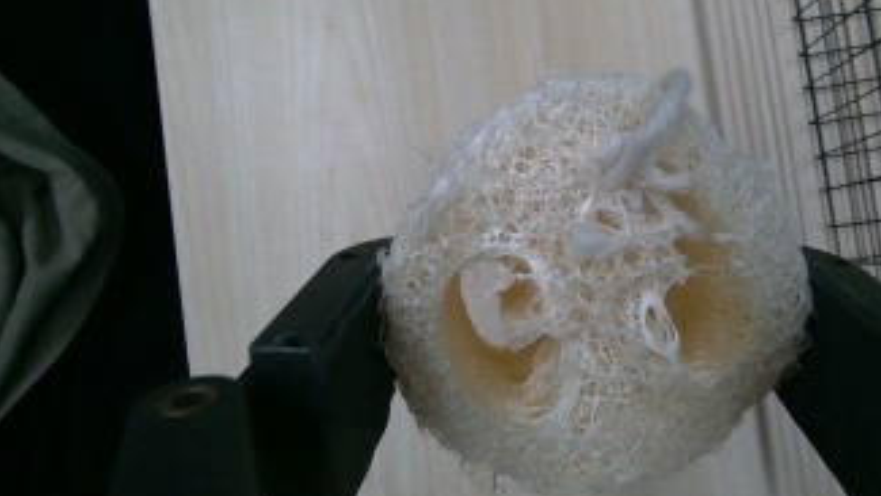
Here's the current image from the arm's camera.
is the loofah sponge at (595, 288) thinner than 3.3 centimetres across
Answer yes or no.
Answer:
No.
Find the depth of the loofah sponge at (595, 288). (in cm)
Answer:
6.9
